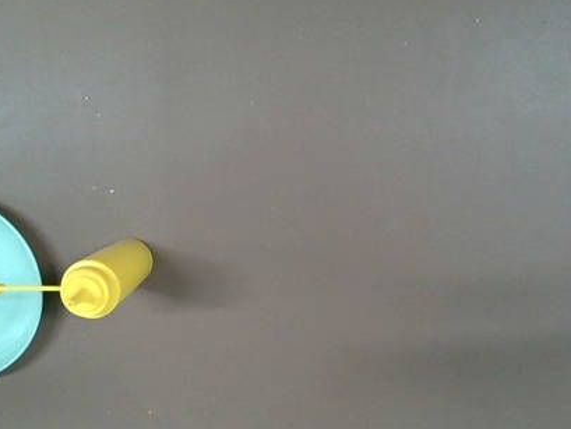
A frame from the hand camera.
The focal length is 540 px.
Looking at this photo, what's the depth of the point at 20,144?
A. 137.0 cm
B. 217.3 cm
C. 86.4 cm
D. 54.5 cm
D

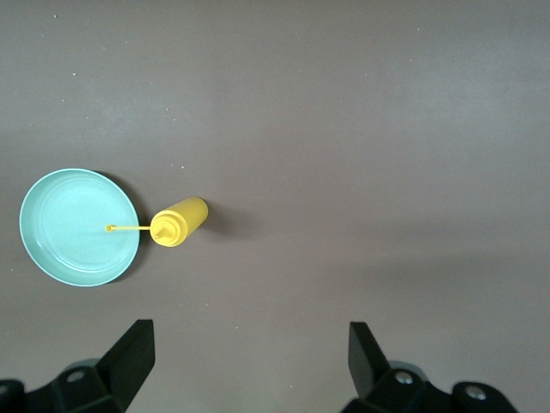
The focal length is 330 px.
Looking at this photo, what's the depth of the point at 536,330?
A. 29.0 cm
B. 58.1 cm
B

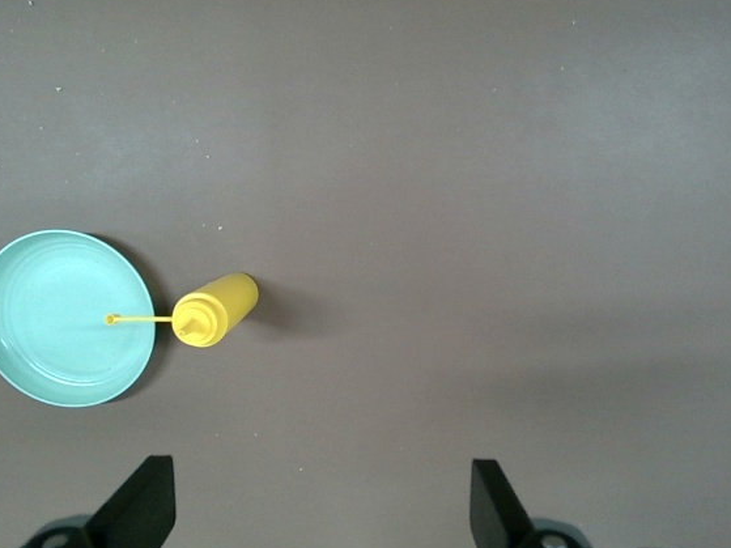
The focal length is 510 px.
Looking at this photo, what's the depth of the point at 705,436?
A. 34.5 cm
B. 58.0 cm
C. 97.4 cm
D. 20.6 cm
B

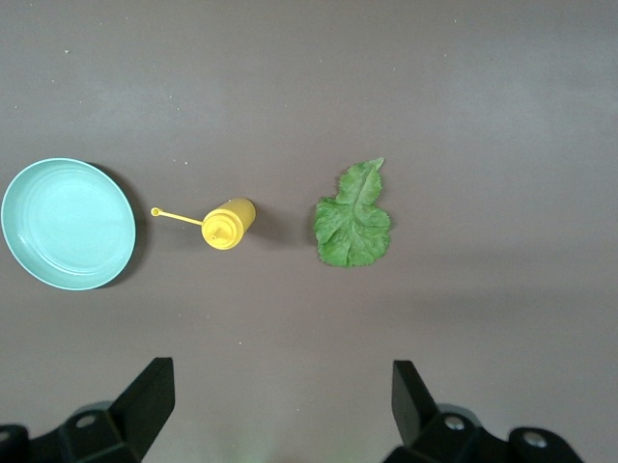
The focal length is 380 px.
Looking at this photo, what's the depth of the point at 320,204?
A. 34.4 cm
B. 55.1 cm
B

